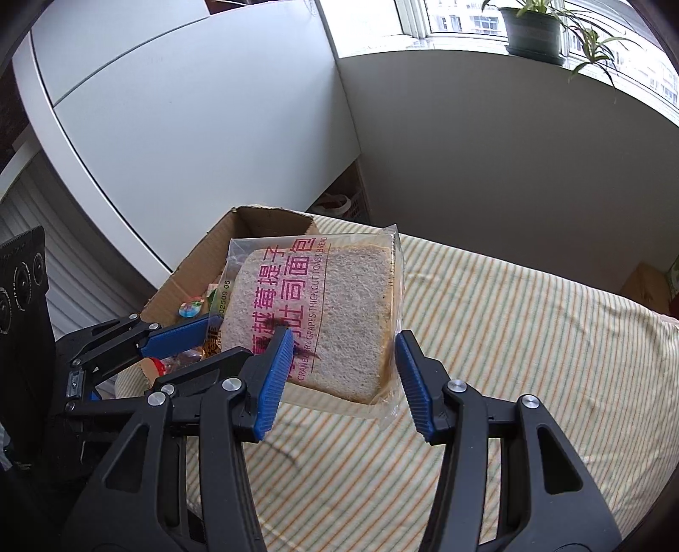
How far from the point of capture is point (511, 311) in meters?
0.224

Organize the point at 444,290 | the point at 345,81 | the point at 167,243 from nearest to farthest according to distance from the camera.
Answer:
the point at 444,290 → the point at 167,243 → the point at 345,81

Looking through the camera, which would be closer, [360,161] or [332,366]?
[332,366]

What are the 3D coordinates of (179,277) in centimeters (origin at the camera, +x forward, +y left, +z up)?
(31.7, 22.6, -1.2)

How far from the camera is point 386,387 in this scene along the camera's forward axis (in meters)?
0.116

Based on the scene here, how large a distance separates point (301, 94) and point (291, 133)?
0.102 metres

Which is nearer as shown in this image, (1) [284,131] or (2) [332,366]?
(2) [332,366]

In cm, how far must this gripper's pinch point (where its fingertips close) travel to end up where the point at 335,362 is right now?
1.6

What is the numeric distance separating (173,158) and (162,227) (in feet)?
0.383

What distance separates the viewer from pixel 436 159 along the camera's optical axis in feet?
2.069

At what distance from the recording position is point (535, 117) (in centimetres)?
38.1

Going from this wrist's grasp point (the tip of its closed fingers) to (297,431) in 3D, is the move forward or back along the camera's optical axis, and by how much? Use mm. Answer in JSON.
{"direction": "forward", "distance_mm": 77}

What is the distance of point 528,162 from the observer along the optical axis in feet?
1.547

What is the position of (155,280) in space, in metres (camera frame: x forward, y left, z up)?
(0.362, 0.312, -0.019)

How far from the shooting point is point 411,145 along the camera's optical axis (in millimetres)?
639

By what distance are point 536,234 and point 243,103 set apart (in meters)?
0.797

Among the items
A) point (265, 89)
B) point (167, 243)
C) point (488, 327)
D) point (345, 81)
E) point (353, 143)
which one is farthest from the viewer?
point (353, 143)

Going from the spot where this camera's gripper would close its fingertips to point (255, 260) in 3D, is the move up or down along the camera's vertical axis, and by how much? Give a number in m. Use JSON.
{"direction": "up", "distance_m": 0.041}

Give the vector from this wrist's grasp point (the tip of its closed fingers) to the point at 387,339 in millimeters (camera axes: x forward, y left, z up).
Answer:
(-18, -19, 5)

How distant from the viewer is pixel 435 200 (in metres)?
0.738

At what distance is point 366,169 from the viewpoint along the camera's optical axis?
79.4 centimetres

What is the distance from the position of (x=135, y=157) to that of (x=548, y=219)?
35.79 inches

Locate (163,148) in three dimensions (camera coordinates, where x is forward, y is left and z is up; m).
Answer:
(0.313, 0.282, 0.191)

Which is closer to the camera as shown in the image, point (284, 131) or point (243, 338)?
point (243, 338)

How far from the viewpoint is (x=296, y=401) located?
0.122 meters

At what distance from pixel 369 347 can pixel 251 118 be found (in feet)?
1.618

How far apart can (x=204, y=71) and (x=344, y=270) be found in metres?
0.453
